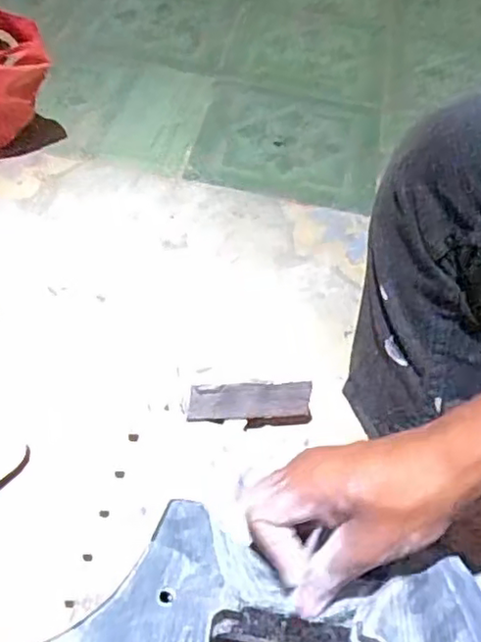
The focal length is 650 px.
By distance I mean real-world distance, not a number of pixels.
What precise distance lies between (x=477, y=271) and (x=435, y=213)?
4.7 centimetres

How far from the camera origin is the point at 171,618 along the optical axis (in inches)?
13.69

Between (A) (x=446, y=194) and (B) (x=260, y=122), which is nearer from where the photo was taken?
(A) (x=446, y=194)

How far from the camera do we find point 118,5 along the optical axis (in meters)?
1.731

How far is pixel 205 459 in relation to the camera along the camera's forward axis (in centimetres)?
45.5

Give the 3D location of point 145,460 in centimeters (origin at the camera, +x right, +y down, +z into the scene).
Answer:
(-6.7, 9.8, 45.3)

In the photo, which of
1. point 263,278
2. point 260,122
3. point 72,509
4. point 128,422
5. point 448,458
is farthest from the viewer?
point 260,122

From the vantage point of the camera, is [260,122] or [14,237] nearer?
[14,237]

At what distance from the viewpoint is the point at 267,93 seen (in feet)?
4.954

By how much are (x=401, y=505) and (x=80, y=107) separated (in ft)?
4.120

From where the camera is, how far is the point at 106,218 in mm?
1177

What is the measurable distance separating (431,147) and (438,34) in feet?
4.936

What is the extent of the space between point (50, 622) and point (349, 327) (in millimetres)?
813

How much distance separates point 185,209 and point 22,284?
0.344 meters

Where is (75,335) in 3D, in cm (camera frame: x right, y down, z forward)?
(-26.3, 2.4, 102.8)

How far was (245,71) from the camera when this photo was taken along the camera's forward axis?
5.129 ft

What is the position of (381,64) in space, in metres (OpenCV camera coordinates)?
(0.347, -0.636, 1.661)

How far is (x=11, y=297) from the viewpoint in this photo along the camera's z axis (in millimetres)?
1043

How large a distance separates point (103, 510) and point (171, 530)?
0.238ft

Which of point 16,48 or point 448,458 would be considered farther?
point 16,48

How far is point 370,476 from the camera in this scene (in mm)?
359

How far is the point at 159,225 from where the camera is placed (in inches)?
47.27

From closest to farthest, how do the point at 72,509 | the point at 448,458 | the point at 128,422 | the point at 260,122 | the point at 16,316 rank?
the point at 448,458 < the point at 72,509 < the point at 128,422 < the point at 16,316 < the point at 260,122
